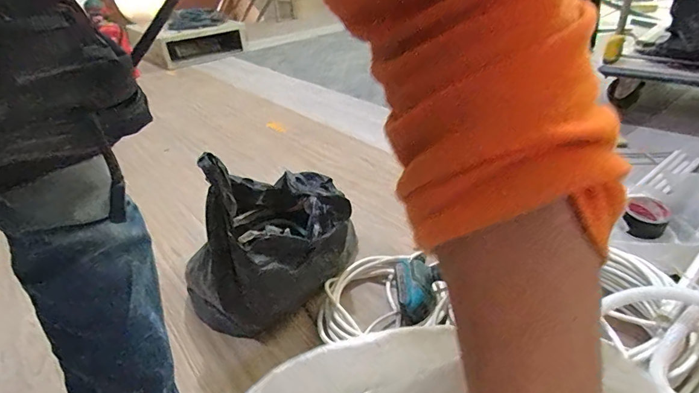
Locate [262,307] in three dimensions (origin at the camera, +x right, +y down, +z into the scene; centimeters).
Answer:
(-15.6, 19.8, 73.3)

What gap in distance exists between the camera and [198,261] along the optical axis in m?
0.78

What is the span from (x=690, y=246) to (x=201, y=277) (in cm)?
93.5

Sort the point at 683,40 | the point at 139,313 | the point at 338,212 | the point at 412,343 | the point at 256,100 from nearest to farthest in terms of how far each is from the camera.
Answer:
the point at 412,343 < the point at 139,313 < the point at 338,212 < the point at 683,40 < the point at 256,100

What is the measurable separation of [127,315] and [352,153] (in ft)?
3.44

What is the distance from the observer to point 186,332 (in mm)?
828

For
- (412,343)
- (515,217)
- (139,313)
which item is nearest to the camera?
(515,217)

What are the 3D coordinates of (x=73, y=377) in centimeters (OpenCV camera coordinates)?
(-34.8, 22.8, 52.5)

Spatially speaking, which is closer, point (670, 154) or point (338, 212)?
point (338, 212)

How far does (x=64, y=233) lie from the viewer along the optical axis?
0.43 metres

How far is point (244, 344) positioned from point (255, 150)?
91.1 cm

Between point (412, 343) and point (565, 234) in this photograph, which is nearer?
point (565, 234)

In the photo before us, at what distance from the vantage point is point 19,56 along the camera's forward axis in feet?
0.54

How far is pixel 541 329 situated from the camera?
0.15 meters

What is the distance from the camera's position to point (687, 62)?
4.700 ft

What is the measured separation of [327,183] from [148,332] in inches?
17.58

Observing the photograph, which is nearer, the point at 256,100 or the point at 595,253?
the point at 595,253

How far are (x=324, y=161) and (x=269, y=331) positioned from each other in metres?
0.78

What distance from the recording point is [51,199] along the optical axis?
406 mm

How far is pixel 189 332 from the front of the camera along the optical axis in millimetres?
828

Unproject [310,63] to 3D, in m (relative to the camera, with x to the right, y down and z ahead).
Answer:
(-0.233, -0.806, 2.455)

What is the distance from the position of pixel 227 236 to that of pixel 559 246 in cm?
61.9

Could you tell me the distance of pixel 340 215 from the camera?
0.81 meters
